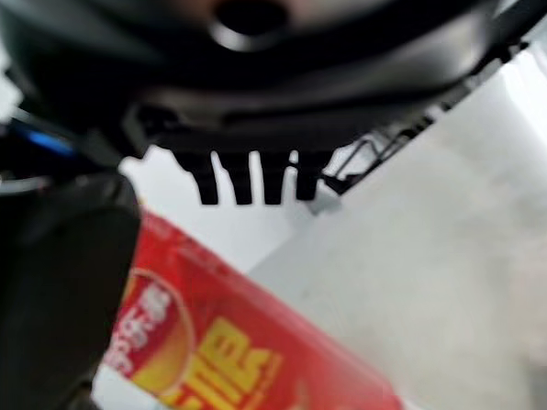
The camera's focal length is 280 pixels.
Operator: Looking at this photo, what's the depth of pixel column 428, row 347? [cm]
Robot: About 22.8 centimetres.
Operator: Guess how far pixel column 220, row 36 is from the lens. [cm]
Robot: Pixel column 220, row 36 sits about 4.7 centimetres away.
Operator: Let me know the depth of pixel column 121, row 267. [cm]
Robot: It's 7.4 centimetres away.
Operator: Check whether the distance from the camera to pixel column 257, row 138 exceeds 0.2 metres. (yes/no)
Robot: no
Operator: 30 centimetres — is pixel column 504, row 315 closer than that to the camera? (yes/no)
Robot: yes
